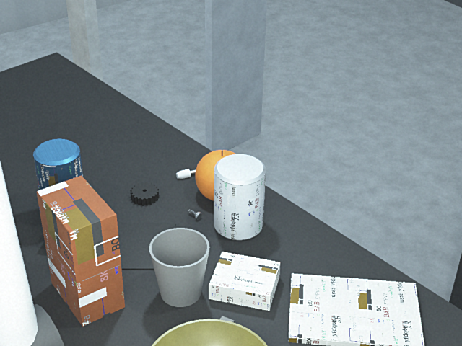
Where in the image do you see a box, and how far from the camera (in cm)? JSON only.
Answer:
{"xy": [82, 249], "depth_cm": 92.1}

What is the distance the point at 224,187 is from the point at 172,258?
12.5 cm

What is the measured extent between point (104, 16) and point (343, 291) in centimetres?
321.9

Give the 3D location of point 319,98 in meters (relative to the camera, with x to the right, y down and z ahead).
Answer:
(0.387, -0.327, 3.343)

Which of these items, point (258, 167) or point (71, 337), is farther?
point (258, 167)

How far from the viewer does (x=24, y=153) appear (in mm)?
1304

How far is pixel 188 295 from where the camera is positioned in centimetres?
100.8

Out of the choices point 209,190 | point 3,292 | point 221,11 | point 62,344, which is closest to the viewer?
point 3,292

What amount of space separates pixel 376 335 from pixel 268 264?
0.175m

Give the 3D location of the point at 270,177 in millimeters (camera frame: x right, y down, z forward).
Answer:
(147, 18, 2863)

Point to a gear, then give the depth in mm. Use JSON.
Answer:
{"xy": [144, 194], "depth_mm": 1196}

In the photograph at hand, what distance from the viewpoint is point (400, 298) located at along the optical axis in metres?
1.028

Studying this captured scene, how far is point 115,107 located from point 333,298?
2.009 feet

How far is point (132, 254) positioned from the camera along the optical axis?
43.32 inches

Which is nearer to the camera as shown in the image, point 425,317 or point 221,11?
point 425,317

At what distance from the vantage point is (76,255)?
3.020ft

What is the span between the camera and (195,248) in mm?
1030

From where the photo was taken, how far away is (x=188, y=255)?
1041 mm

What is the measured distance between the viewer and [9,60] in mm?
3575
